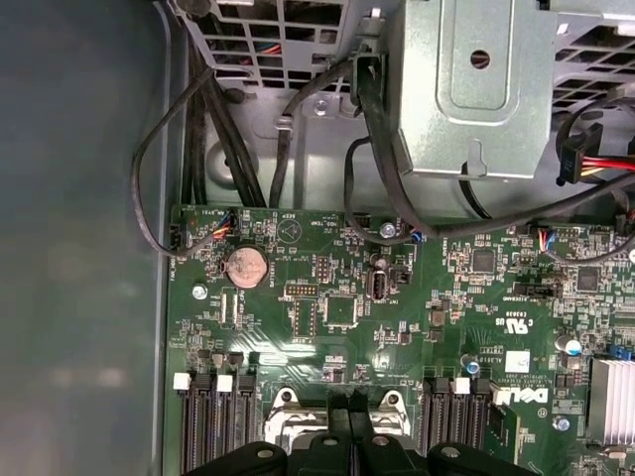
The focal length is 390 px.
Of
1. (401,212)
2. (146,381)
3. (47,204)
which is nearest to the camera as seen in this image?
(47,204)

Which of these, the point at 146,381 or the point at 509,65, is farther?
the point at 146,381

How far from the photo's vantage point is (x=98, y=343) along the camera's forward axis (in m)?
0.139

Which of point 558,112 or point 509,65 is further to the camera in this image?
point 558,112

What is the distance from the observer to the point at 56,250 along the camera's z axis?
0.368ft

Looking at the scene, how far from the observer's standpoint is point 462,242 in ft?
0.674

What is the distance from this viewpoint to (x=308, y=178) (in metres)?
0.215

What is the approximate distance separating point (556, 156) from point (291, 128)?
149mm

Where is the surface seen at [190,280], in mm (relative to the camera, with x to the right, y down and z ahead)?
(-64, 18, 200)

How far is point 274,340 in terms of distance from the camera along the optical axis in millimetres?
202

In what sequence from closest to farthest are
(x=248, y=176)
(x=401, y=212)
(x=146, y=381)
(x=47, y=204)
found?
(x=47, y=204)
(x=401, y=212)
(x=146, y=381)
(x=248, y=176)

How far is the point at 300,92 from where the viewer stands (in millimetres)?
198

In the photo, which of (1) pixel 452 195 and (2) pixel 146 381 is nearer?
(2) pixel 146 381

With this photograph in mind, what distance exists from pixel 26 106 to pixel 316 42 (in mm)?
101

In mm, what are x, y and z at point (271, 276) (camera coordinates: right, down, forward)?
(-23, 17, 201)

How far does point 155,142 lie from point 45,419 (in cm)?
11.6

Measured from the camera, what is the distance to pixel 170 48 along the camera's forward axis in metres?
0.188

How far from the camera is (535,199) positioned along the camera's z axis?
0.220m

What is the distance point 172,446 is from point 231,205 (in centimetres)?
12.9

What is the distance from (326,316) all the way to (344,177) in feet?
0.242

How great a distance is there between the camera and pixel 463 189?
0.209 metres

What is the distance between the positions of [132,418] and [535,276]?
208mm

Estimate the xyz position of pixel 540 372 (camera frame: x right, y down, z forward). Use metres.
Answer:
(0.120, 0.069, 0.209)
